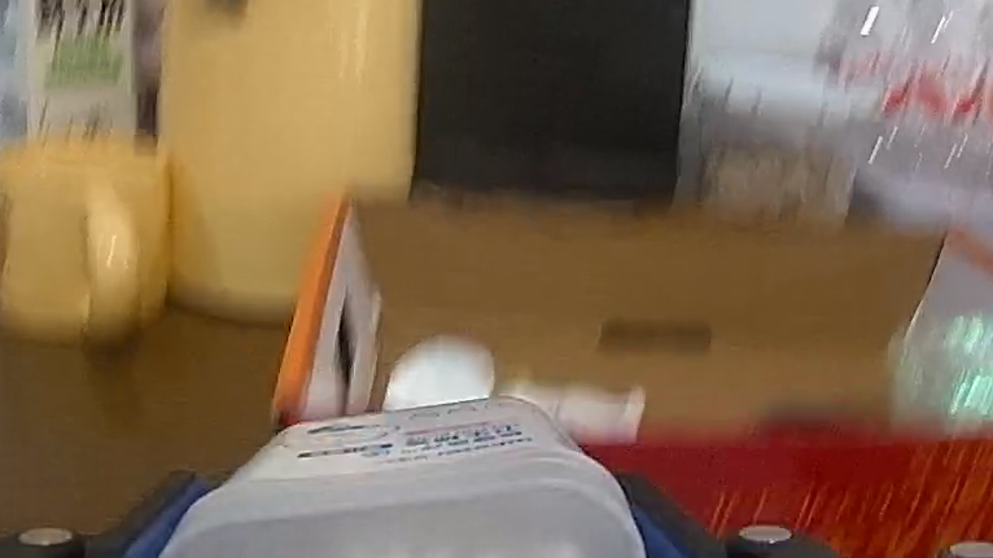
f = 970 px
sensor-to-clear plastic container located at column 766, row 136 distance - 0.582 meters.
